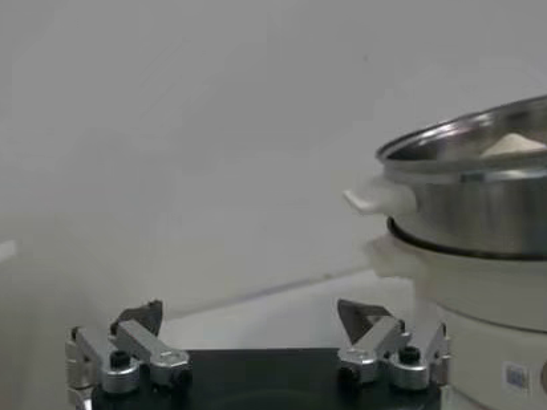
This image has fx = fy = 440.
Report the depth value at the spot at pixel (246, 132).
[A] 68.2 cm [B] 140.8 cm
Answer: [A]
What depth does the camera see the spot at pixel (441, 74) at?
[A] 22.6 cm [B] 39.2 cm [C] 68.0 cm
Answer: [C]
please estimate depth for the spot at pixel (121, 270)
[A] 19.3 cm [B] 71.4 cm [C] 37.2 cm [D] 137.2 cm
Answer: [B]
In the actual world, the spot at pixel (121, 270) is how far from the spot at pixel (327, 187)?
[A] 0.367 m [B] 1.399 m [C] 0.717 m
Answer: [A]
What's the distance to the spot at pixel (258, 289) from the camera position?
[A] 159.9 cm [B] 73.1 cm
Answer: [B]
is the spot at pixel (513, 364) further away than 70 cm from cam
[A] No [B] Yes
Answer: [A]
